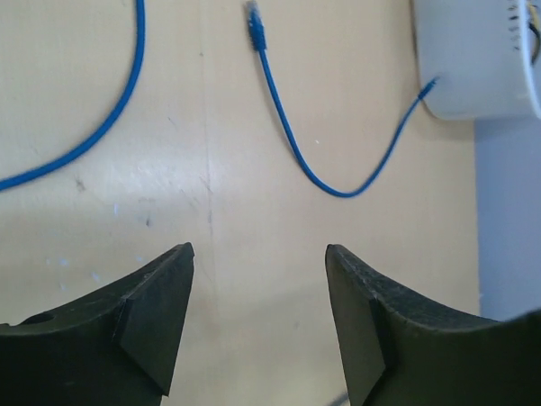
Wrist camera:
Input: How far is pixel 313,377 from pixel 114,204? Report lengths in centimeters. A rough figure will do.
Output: Around 28 cm, point to point.
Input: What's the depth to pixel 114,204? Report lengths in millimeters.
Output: Pixel 114,204 sits about 250 mm away.
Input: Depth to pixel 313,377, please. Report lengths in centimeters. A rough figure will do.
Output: Depth: 38 cm.
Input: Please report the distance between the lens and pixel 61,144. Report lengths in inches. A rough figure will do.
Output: 9 in.
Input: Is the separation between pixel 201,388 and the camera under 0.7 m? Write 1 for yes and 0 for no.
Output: 1
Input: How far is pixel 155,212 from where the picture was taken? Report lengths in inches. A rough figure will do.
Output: Estimated at 11 in.
